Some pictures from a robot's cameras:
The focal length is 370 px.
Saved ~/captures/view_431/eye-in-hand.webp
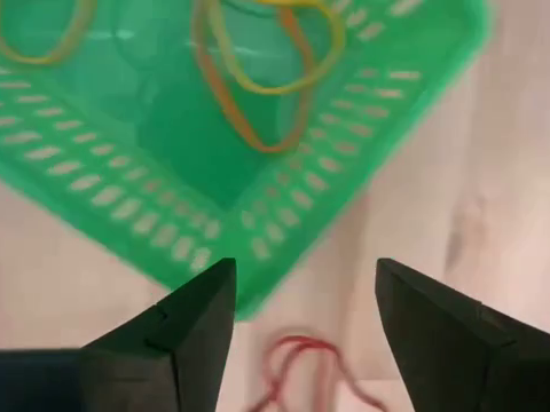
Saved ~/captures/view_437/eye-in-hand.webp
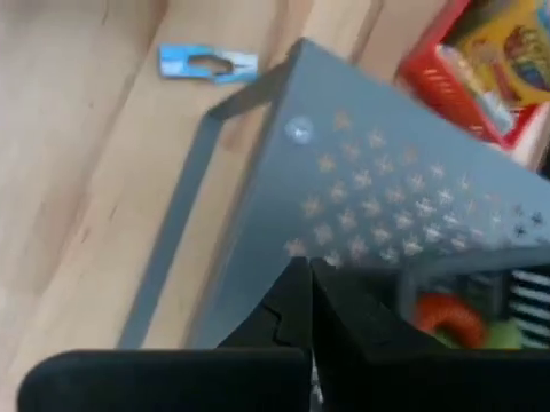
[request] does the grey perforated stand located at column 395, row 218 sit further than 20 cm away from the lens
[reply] nope
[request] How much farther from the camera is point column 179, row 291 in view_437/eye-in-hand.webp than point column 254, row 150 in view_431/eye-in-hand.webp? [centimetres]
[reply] 11.4 cm
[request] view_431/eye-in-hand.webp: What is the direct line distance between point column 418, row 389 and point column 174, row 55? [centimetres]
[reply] 13.3 cm
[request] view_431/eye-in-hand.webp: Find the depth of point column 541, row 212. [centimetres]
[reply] 17.1 cm
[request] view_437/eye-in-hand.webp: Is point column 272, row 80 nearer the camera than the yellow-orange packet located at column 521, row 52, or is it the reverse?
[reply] point column 272, row 80
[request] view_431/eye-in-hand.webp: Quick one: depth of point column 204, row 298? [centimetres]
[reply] 7.8 cm
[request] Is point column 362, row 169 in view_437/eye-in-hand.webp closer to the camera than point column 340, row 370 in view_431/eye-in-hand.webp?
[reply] yep
